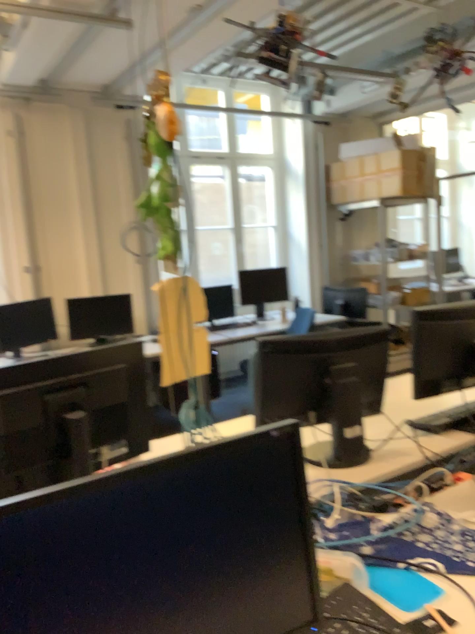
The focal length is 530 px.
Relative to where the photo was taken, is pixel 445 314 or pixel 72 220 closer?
pixel 445 314

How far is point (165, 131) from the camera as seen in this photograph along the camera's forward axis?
1.42 metres

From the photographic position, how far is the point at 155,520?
79 centimetres

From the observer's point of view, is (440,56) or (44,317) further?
(44,317)

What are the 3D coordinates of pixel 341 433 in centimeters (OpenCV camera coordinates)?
(36, 41, 185)

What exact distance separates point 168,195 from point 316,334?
2.49ft

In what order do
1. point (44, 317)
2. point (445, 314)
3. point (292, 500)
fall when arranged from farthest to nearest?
point (44, 317), point (445, 314), point (292, 500)

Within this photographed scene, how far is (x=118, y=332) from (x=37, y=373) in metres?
3.25

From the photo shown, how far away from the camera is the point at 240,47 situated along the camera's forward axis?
3.51 meters

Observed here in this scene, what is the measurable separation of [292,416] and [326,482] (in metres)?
0.28

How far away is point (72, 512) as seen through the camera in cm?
73

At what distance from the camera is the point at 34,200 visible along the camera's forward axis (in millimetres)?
4535

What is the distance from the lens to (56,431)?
1428 mm

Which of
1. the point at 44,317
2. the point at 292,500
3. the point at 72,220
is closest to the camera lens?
the point at 292,500

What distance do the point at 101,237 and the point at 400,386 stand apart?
325 cm

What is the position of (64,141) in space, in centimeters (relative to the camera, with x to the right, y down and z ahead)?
(-150, -150, 460)

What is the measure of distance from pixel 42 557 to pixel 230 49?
353 cm

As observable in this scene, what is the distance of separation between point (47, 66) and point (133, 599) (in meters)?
3.88

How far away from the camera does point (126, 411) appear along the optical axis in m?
1.59

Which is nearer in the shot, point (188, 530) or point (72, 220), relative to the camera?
point (188, 530)

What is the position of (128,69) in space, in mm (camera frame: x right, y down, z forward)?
(-825, -1845, 4004)

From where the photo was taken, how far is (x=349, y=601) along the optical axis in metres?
1.10

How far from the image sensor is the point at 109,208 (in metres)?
4.89
